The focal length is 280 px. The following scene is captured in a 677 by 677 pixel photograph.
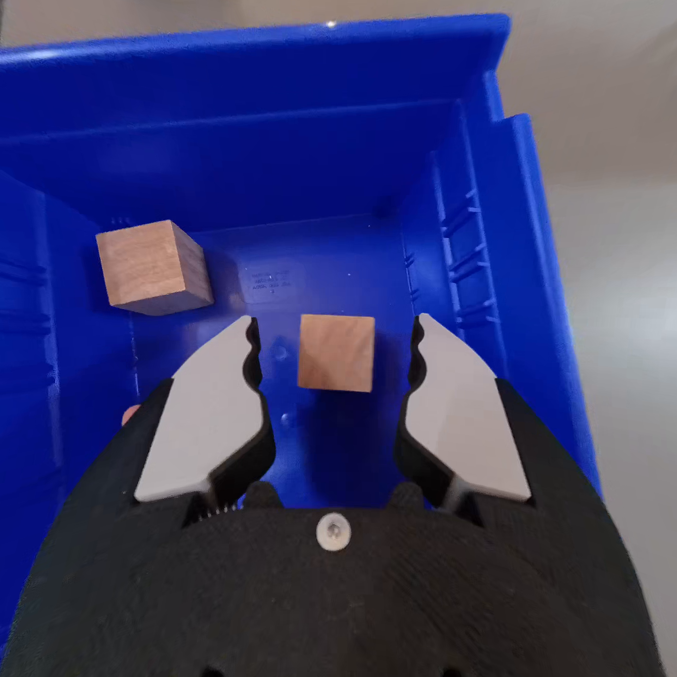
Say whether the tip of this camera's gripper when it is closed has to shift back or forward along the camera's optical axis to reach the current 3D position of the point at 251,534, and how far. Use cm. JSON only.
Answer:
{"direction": "back", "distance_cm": 9.5}

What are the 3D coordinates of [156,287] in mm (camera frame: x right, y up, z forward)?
(-94, 26, 147)

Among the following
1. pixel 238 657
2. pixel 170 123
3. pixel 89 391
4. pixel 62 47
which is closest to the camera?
pixel 238 657

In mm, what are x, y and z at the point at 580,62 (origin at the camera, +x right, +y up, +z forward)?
(179, 204, 210)

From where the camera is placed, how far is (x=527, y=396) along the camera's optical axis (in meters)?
0.105

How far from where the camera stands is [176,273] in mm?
147

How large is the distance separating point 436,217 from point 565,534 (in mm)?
137

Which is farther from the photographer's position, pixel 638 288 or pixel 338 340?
pixel 638 288

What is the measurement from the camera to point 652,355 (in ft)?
0.647

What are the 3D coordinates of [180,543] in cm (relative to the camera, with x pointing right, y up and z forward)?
(-2.7, -3.5, 4.8)

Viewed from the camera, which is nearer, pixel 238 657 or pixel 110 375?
pixel 238 657

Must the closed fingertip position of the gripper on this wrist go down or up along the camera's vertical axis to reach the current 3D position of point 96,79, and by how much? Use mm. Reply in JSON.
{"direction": "up", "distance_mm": 78}

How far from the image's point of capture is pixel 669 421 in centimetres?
19.4

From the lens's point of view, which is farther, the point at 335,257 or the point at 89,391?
the point at 335,257

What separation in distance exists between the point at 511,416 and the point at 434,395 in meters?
0.020

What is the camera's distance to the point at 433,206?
14.9 cm

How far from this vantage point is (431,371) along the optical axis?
3.65 inches

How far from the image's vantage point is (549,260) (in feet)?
0.301

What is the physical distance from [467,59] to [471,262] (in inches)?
2.86

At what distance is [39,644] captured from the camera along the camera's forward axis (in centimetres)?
4.1

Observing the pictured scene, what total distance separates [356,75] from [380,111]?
0.020m

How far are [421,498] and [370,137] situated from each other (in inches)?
5.82

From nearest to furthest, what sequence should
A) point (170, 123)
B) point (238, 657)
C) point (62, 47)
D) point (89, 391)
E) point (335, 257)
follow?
point (238, 657), point (62, 47), point (170, 123), point (89, 391), point (335, 257)

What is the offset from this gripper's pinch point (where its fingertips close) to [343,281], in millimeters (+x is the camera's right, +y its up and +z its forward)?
(5, 29, 46)

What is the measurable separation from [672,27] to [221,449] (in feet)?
1.346

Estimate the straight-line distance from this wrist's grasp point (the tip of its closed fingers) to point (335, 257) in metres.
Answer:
0.065

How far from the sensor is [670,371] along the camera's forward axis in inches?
7.74
